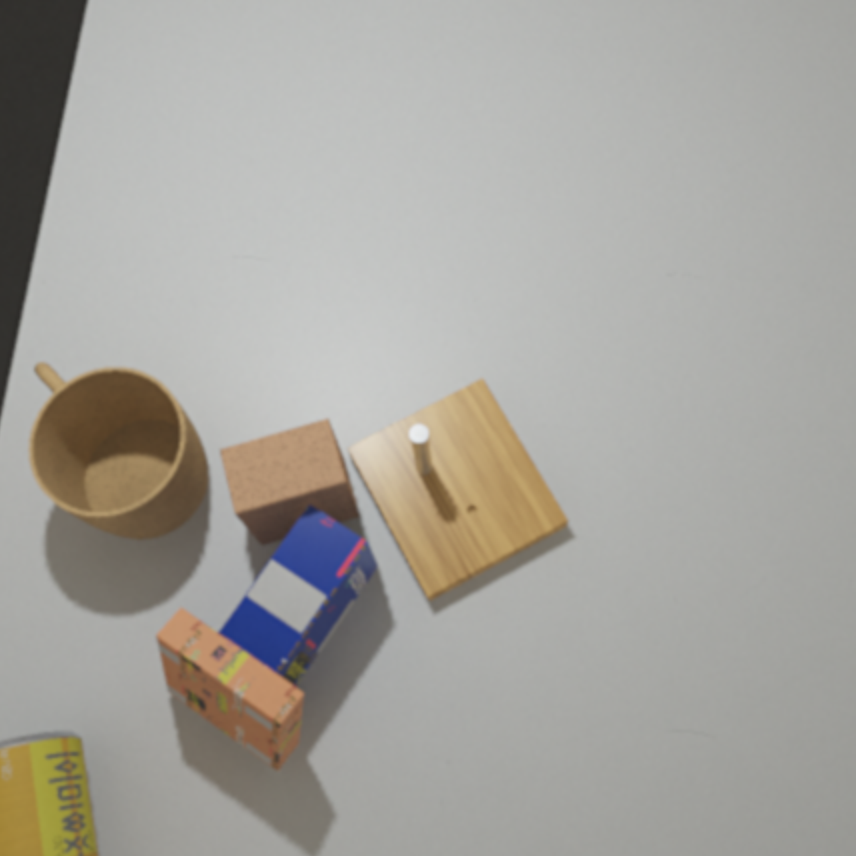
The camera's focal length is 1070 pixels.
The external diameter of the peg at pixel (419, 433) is 11 mm.
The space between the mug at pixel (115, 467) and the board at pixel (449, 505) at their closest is 94 mm.
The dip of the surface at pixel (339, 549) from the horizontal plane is 0 degrees.
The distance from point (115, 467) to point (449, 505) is 231 mm.
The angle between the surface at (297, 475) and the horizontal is 0 degrees.
